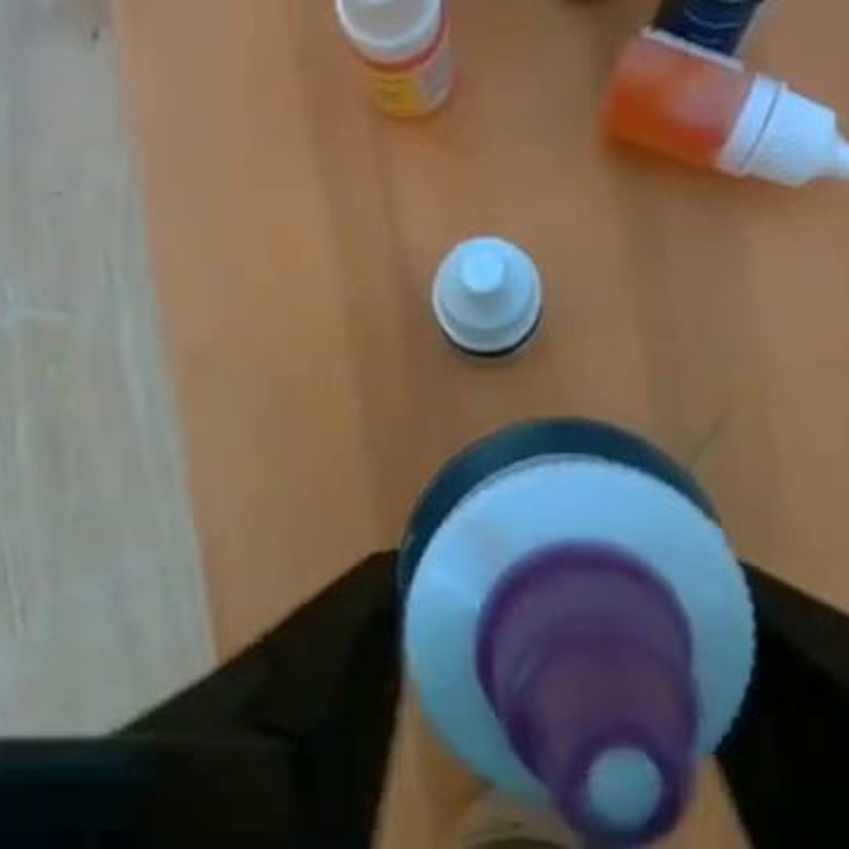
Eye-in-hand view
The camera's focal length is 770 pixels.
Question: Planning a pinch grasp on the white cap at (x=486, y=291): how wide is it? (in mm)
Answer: 17

